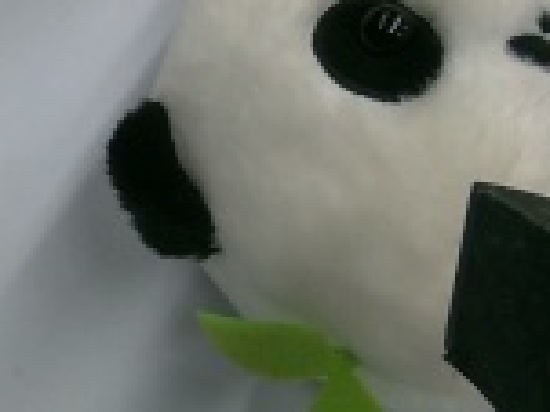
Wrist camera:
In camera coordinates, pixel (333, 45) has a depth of 16.9 centimetres.
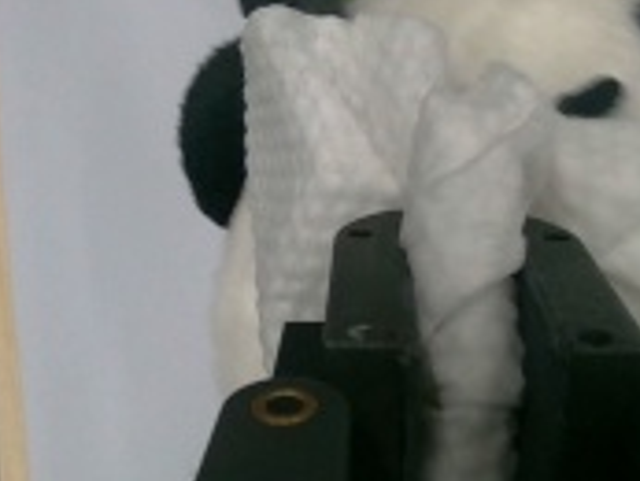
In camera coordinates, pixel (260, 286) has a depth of 12.7 centimetres.
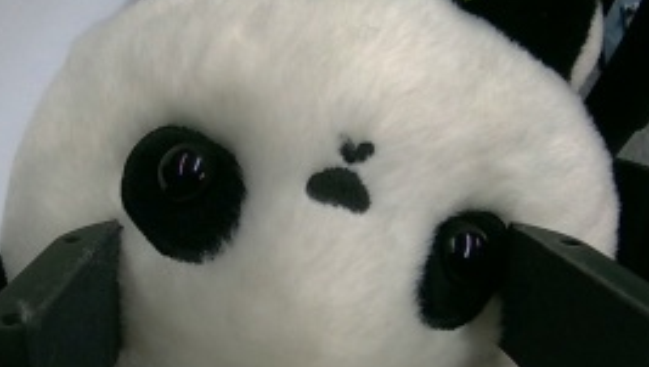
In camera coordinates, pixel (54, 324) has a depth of 6.2 centimetres.
